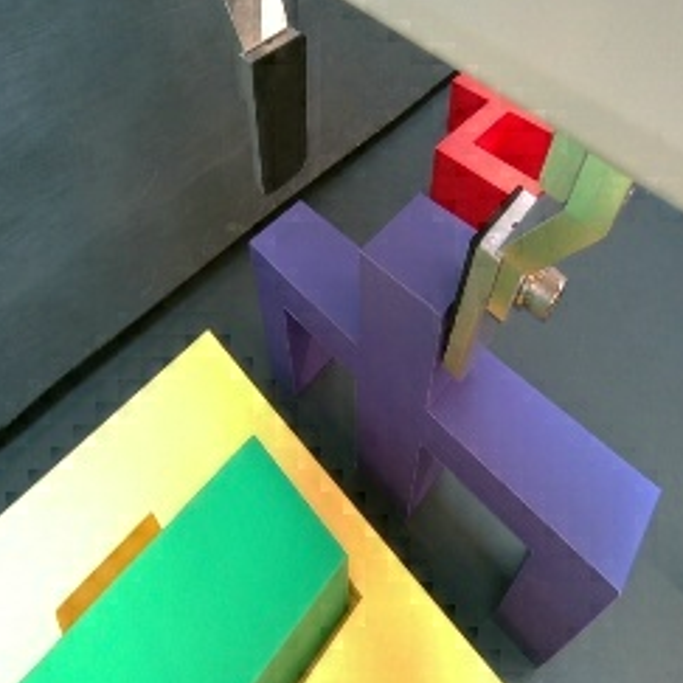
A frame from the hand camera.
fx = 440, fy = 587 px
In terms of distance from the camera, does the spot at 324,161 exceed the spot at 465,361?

yes

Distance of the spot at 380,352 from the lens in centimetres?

roughly 14.7 cm

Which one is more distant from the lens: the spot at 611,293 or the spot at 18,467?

the spot at 611,293

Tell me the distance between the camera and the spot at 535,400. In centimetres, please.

roughly 14.4 cm

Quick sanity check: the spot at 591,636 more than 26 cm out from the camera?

no

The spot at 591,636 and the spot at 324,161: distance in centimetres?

roughly 25.1 cm

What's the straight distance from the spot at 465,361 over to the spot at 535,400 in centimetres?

roughly 3.6 cm

